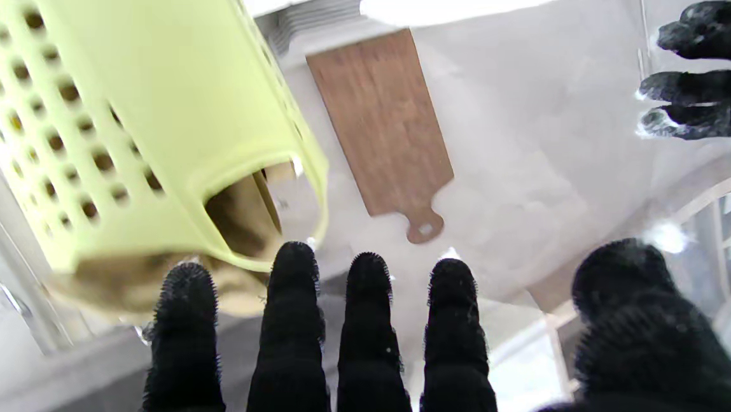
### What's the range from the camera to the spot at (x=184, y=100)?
about 0.181 metres

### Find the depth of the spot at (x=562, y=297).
about 0.638 metres

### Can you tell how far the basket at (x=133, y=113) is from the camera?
about 0.172 metres

